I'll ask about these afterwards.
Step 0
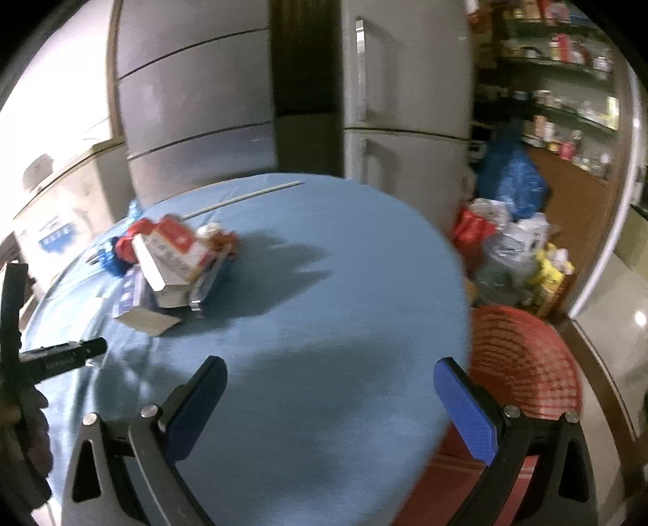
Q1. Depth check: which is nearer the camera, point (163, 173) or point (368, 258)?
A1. point (368, 258)

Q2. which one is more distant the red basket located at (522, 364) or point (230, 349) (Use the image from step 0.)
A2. red basket located at (522, 364)

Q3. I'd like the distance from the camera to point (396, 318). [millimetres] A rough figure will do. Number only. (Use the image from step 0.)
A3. 245

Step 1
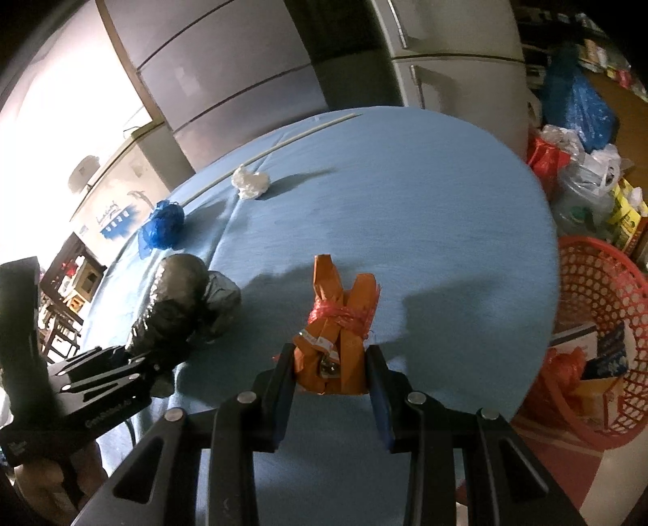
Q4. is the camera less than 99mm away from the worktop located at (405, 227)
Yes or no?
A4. No

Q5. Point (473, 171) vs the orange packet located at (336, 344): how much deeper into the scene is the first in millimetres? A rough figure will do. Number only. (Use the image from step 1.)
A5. 116

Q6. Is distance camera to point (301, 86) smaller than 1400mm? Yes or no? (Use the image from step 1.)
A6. Yes

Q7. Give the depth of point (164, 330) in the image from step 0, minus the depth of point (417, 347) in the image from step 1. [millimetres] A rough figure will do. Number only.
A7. 94

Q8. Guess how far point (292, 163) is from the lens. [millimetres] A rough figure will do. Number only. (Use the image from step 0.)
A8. 1332

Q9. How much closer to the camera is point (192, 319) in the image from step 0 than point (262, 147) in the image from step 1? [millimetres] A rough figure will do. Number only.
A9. 285

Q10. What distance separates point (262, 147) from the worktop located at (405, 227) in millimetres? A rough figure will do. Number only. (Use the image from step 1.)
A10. 493

